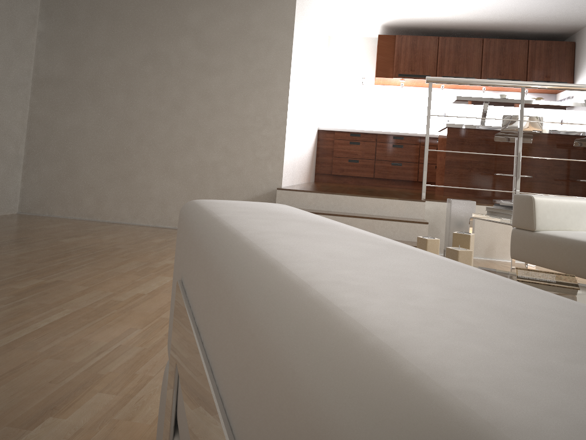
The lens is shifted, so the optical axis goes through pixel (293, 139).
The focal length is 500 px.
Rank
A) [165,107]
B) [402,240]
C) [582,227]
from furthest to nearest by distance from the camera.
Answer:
[165,107], [402,240], [582,227]

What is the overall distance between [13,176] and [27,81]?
91 centimetres

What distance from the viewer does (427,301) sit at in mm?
200

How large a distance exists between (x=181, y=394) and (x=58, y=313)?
1.75m

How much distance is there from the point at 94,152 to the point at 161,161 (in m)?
0.67

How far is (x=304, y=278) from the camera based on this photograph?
0.23 m

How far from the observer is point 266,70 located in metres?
4.49

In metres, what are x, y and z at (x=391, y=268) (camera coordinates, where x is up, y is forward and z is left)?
(-0.07, 0.26, -0.05)

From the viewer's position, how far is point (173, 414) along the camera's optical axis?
18.4 inches

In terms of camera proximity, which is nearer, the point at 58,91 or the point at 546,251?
the point at 546,251

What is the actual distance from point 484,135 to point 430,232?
173cm

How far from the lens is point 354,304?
0.63 ft

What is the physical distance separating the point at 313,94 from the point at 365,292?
20.5 feet

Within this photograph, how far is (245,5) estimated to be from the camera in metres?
4.56

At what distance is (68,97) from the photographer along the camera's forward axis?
474 cm

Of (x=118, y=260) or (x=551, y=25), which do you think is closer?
(x=118, y=260)

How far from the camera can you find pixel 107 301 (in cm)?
214

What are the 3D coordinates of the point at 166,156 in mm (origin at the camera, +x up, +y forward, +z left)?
(-149, 4569, 1156)

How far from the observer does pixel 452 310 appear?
19 cm

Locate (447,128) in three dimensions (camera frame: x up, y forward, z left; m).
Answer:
(0.12, 5.49, -1.69)

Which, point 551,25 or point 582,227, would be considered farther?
point 551,25

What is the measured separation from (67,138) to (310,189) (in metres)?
2.34

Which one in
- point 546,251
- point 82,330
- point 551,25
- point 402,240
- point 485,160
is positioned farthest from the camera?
point 551,25
